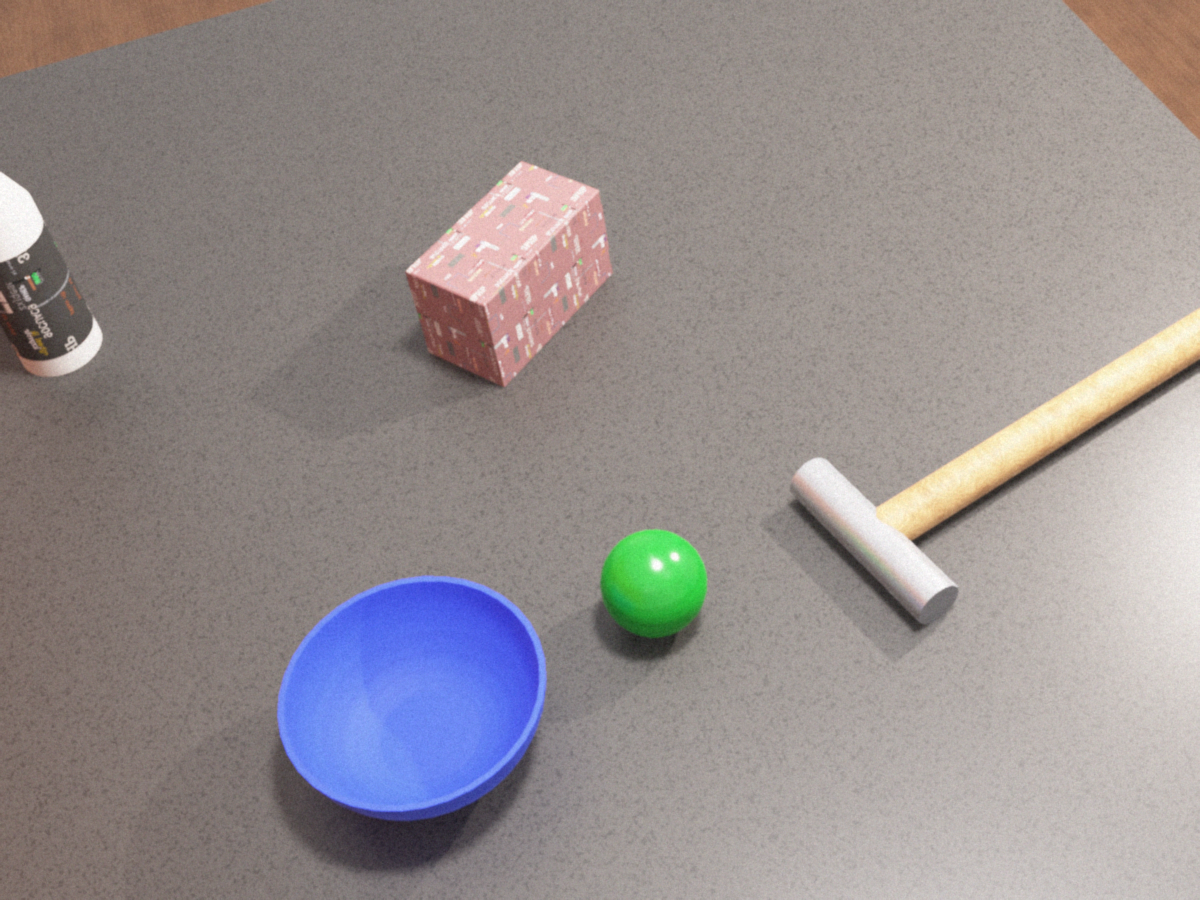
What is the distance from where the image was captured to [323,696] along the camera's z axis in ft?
2.610

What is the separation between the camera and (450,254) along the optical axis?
0.936m

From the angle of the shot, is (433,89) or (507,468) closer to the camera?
(507,468)

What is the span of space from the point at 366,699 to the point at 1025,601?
0.352 metres

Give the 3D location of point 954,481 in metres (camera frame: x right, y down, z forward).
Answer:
(0.193, 0.017, 0.836)

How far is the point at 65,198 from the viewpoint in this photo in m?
1.139

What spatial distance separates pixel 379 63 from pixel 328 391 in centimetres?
35.0

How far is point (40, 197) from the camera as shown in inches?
45.02

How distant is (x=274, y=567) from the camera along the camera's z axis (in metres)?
0.887

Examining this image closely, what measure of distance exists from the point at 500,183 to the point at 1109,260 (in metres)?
0.387

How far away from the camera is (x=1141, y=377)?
2.860ft

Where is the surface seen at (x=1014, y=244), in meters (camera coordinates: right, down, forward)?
(0.266, -0.132, 0.985)

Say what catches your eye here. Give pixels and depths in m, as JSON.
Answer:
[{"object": "bowl", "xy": [413, 698], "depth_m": 0.812}, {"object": "hammer", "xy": [979, 472], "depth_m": 0.839}]

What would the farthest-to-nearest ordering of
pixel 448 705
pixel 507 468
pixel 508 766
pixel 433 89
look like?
pixel 433 89 → pixel 507 468 → pixel 448 705 → pixel 508 766

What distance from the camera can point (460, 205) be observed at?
1.078m

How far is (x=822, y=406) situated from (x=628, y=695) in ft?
0.738

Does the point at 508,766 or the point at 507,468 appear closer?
the point at 508,766

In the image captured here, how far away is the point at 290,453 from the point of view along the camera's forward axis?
0.944 meters
